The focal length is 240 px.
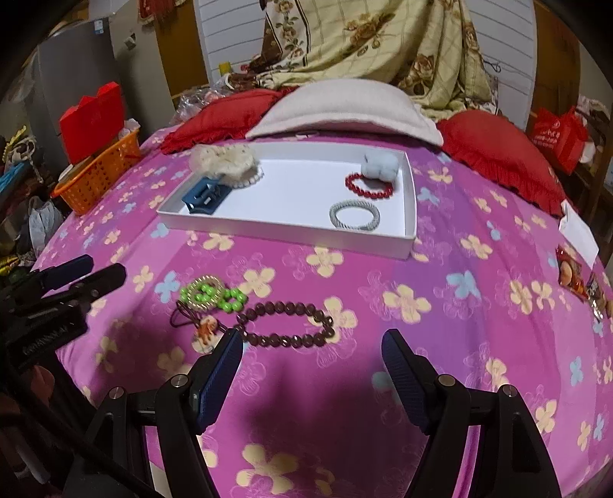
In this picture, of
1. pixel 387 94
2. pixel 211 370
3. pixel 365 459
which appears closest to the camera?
pixel 211 370

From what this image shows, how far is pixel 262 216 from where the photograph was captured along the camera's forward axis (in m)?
0.29

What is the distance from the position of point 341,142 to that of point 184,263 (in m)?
0.38

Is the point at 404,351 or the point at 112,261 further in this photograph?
the point at 112,261

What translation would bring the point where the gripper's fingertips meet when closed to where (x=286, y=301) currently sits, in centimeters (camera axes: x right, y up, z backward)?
(-2.2, 1.0, -8.4)

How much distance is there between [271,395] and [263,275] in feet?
0.38

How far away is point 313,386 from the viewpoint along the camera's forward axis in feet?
0.54

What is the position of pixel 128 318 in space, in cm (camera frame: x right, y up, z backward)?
(-21.0, -5.4, -21.2)

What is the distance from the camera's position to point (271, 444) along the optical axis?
0.14 meters

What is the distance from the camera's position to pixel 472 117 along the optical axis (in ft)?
1.21

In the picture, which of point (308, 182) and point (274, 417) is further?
point (308, 182)

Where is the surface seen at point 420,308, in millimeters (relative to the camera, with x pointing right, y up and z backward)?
(101, -33, -195)

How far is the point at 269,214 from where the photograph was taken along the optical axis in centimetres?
29.1

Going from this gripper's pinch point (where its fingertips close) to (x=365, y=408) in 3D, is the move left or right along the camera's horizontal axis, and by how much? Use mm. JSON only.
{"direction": "right", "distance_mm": 40}

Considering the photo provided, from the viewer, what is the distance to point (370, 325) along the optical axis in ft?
0.63

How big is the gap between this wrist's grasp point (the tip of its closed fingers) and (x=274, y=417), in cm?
7.9

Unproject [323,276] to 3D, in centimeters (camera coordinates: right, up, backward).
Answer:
(1.4, -0.4, -22.7)

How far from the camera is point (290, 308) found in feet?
0.67

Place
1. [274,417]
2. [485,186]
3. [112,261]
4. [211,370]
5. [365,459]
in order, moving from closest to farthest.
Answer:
[211,370] → [365,459] → [274,417] → [112,261] → [485,186]

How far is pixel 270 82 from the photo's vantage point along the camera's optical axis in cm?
72.8

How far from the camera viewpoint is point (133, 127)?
449 mm

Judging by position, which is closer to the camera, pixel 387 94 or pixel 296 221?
pixel 296 221

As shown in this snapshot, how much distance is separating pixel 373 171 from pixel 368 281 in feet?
0.50

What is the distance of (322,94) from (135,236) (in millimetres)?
466

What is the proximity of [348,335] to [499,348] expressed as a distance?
0.15m

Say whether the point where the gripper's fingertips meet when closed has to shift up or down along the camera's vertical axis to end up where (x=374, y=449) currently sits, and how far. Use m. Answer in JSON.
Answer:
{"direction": "down", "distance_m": 0.090}

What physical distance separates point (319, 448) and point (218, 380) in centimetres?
10.7
